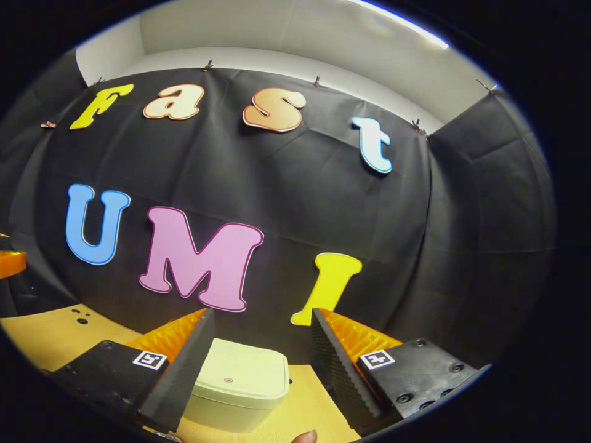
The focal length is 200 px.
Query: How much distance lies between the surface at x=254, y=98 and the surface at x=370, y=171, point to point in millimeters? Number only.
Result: 481
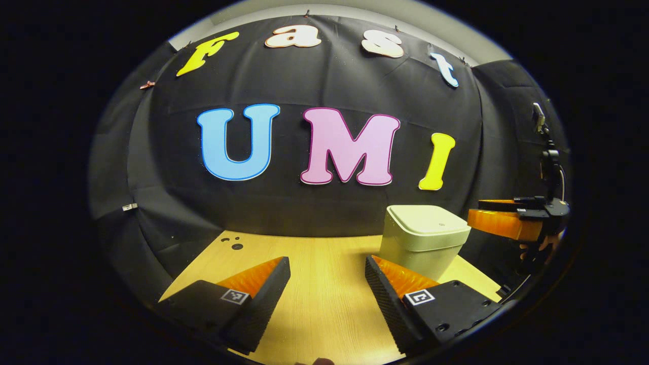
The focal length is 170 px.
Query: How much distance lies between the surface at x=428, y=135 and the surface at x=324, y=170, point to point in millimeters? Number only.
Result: 486
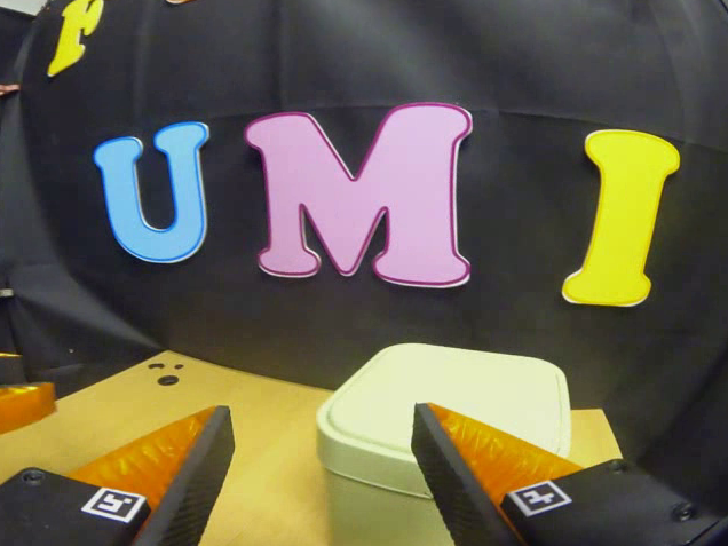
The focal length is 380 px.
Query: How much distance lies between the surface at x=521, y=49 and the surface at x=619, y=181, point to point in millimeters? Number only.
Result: 243
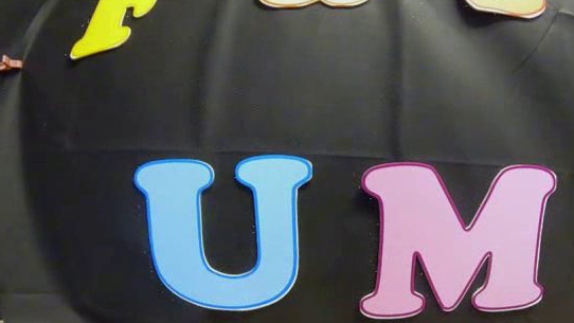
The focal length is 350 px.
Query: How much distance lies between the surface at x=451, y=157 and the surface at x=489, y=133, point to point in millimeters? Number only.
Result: 88
